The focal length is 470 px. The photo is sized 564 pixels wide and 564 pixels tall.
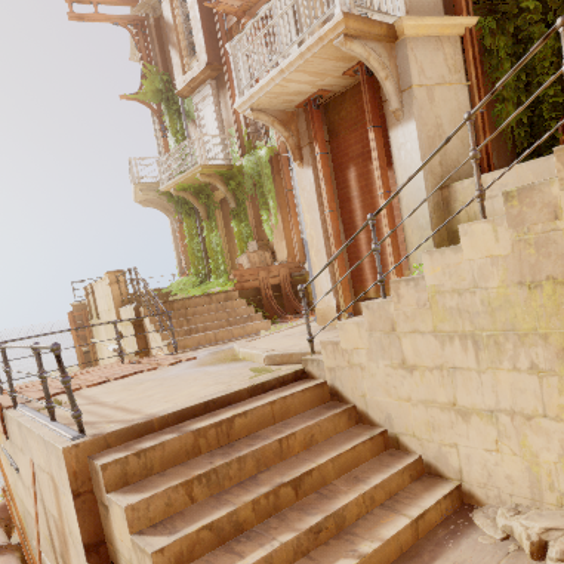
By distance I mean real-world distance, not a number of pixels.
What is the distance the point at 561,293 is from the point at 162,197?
67.8ft

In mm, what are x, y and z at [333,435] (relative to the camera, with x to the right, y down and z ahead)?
(643, 1877, 5594)

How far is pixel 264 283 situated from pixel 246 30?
7.44 meters

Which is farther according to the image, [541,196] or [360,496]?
[360,496]

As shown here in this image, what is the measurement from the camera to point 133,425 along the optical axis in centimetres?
515

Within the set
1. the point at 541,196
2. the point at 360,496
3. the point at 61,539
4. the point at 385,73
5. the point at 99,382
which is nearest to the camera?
the point at 541,196

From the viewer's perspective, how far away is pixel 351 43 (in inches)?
272

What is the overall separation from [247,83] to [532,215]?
6.60 m

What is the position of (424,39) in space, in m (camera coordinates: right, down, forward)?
(2.18, -3.65, 7.21)

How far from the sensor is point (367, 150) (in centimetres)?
866

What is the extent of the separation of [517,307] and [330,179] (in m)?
5.67

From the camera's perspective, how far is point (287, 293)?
1494 centimetres

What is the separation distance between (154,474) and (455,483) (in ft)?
10.2

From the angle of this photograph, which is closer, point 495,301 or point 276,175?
point 495,301

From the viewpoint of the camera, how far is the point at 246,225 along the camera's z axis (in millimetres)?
18665

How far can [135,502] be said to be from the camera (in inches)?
165

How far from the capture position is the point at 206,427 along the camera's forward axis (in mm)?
5170

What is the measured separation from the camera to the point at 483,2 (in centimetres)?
822

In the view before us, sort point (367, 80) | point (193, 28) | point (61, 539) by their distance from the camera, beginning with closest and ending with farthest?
point (61, 539) → point (367, 80) → point (193, 28)

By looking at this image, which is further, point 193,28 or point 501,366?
point 193,28

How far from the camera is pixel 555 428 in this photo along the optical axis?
3868mm

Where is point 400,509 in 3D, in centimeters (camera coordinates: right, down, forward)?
(118, 226, 445)

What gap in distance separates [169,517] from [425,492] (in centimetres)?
254
